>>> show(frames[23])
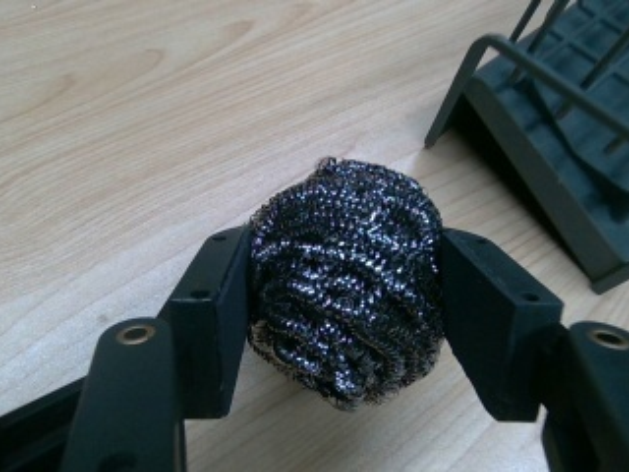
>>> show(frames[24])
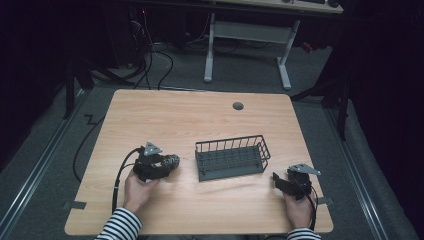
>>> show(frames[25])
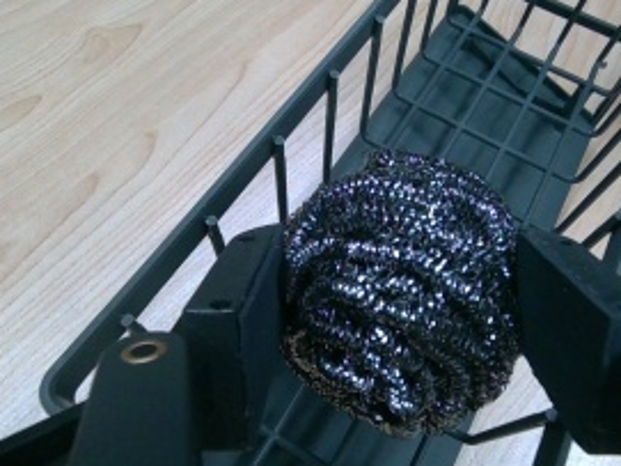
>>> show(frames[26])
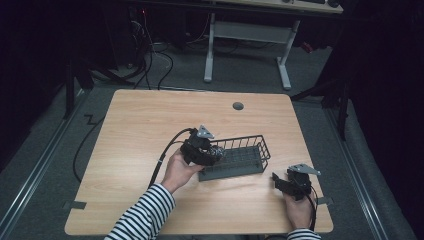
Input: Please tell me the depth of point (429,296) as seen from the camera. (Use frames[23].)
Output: approximately 3.6 in
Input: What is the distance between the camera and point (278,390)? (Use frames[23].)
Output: approximately 5.5 in
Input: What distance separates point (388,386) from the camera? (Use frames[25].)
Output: approximately 3.3 in
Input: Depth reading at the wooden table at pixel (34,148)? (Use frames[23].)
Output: approximately 6.6 in
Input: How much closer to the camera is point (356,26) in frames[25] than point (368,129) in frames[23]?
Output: 2.2 in
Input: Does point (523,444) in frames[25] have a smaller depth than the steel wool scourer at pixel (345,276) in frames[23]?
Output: no
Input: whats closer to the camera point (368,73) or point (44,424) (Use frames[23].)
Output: point (44,424)
